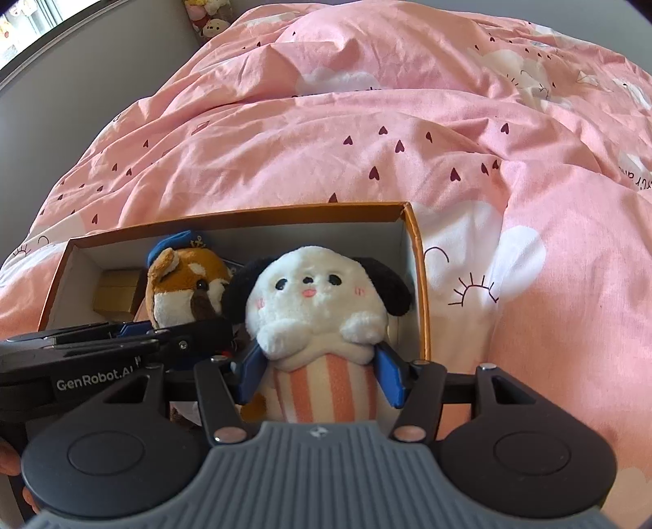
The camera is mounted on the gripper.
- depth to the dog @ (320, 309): 11.5 cm
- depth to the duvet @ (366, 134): 29.8 cm
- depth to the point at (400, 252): 19.9 cm
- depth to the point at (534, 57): 35.4 cm
